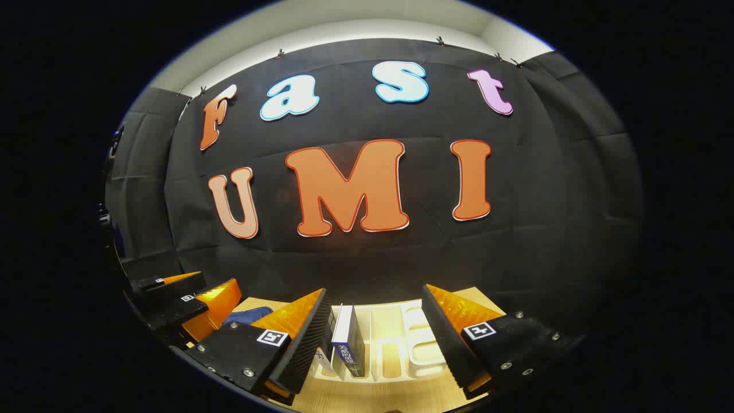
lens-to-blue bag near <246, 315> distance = 16.9 inches
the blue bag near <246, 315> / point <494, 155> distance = 43.8 inches
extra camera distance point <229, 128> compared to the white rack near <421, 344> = 7.6 inches
